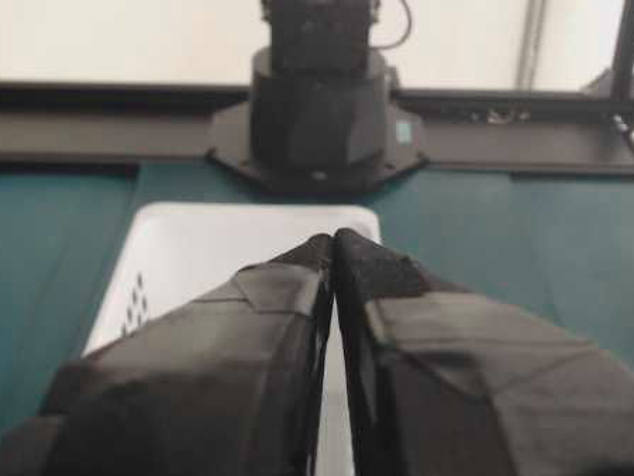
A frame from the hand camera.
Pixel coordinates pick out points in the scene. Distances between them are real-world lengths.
Prompt: Quick check: how far is the spot at (560, 116) from the spot at (54, 217)?
Response: 20.2 inches

Prompt: What's the distance from my viewpoint to the spot at (392, 211)?
Response: 28.9 inches

Prompt: Say the depth of the spot at (490, 275).
Response: 25.8 inches

Prompt: Does the camera see the spot at (54, 217) from a shorter distance than the spot at (560, 116)? Write 1 for yes and 0 for no.
Response: 1

